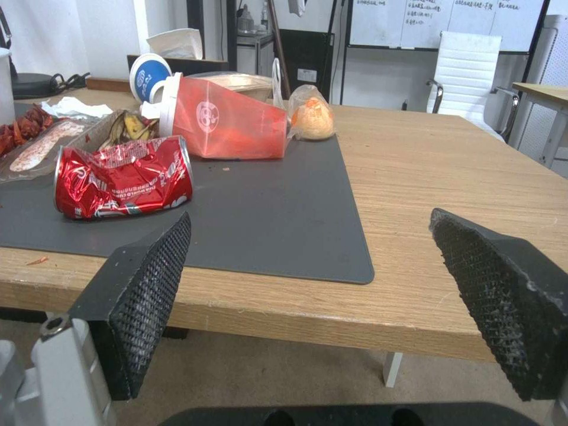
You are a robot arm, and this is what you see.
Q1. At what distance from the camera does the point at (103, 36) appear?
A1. about 72.3 cm

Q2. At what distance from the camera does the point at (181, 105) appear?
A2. about 38.8 cm

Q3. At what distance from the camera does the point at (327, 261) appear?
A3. about 26.0 cm

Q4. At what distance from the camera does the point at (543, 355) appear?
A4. about 7.1 cm

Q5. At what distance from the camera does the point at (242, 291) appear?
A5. about 22.6 cm

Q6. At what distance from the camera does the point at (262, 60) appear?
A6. about 178.7 cm

